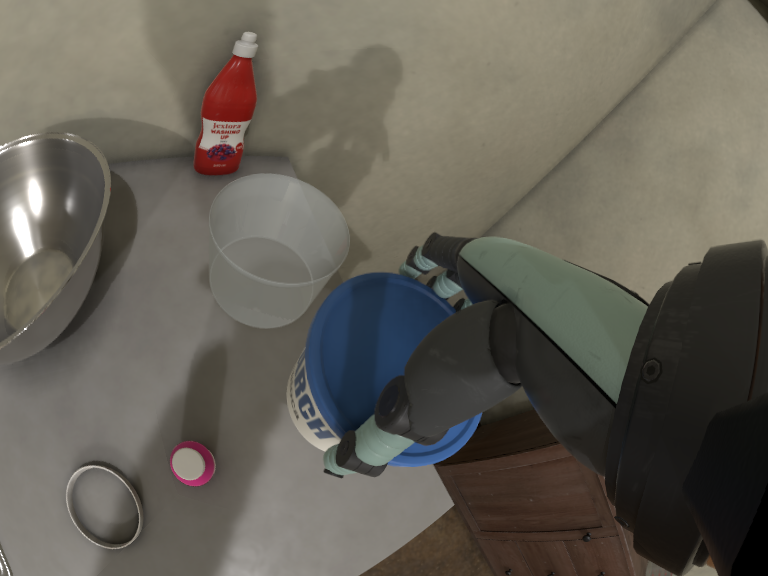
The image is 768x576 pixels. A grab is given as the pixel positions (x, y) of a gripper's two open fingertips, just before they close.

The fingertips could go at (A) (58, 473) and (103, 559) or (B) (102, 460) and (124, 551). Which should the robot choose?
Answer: B

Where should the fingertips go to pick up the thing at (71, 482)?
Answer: [[86, 461], [128, 549]]

